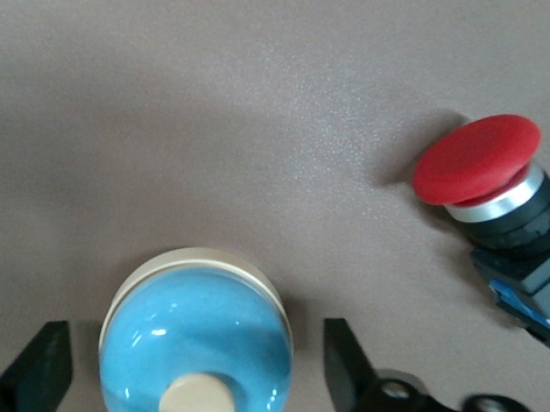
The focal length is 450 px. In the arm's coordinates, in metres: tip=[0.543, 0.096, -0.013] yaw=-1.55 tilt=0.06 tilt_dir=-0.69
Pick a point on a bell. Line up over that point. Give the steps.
Bell: pixel (202, 340)
Where the gripper would land: (196, 329)
Offset right in the picture: about 0.003 m
Offset up in the picture: about 0.015 m (as if seen from straight overhead; perspective puts the point's pixel below the landing spot)
Picture right, in the arm's axes = (cos(yaw), sin(yaw)) = (cos(-1.55), sin(-1.55)) = (0.021, -1.000)
Picture up, in the arm's axes = (-sin(yaw), cos(yaw)) = (1.000, 0.021)
Move = offset right * picture right + offset up * picture up = 0.003 * (0.021, -1.000) + 0.015 * (1.000, 0.021) = (0.015, -0.003) m
Target = tip + move = (0.543, 0.096) + (0.015, -0.003) = (0.558, 0.093) m
Length of the move = sqrt(0.015^2 + (-0.003)^2) = 0.015 m
Lined up already (within 0.02 m)? 0.015 < 0.02, so yes
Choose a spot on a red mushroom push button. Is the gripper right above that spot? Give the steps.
Red mushroom push button: pixel (498, 189)
Where the gripper would land: (196, 329)
Offset right in the picture: about 0.089 m
Offset up in the picture: about 0.053 m
Picture right, in the arm's axes = (cos(yaw), sin(yaw)) = (cos(-1.55), sin(-1.55)) = (0.021, -1.000)
Picture up, in the arm's axes = (-sin(yaw), cos(yaw)) = (1.000, 0.021)
Move = offset right * picture right + offset up * picture up = 0.089 * (0.021, -1.000) + 0.053 * (1.000, 0.021) = (0.055, -0.088) m
Target = tip + move = (0.543, 0.096) + (0.055, -0.088) = (0.598, 0.008) m
Length of the move = sqrt(0.055^2 + (-0.088)^2) = 0.104 m
Lined up (within 0.02 m)? 0.104 >= 0.02, so no
